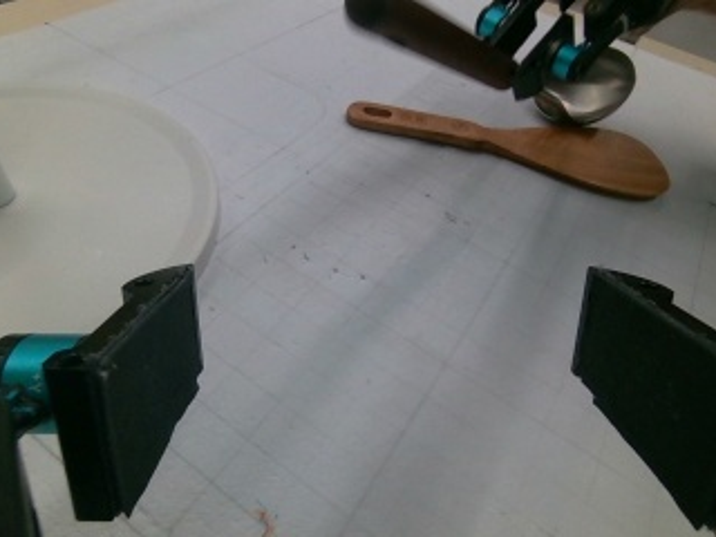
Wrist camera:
Looking at this photo, would you say the point at <327, 97> is nearer to the camera than the point at <224, 206>?
no
Tell me the distance from the camera to the wooden spatula at pixel <538, 142>.
34.5 centimeters
How far is the point at <153, 63> beyond the point at <253, 323> as seen from the camera?
12.8 centimeters
quick check: the point at <253, 368> or the point at <636, 211> closer to cam?
the point at <253, 368>
Please tell me the depth of the point at <267, 153> as seen from the camera.
29.9 centimeters
The point at <224, 206> from the point at <253, 323>, distance?
7.8 centimeters
Estimate how far the point at <253, 368> lies from the wooden spatula at pixel <538, 142> in the physical scene.
25.7 centimeters
